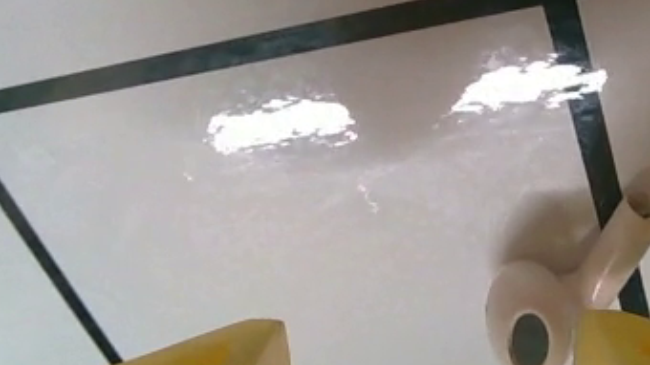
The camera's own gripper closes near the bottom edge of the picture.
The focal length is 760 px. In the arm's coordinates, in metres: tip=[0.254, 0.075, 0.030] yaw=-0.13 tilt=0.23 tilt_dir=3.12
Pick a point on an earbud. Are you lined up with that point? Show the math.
Earbud: pixel (534, 306)
Where the gripper would land: (460, 242)
Gap right in the image: about 0.012 m
Gap up in the image: about -0.001 m
Image right, in the arm's axes = (cos(yaw), sin(yaw)) = (cos(-0.13), sin(-0.13)) = (0.992, -0.130)
Image up, in the arm's axes = (-sin(yaw), cos(yaw)) = (0.130, 0.992)
Move = gap right * image right + gap up * image up = 0.012 * (0.992, -0.130) + (-0.001) * (0.130, 0.992) = (0.012, -0.003) m
New position = tip + move = (0.254, 0.075) + (0.012, -0.003) = (0.266, 0.072) m
Distance to move = sqrt(0.012^2 + (-0.003)^2) = 0.012 m
Lined up (within 0.02 m)? 0.012 < 0.02, so yes
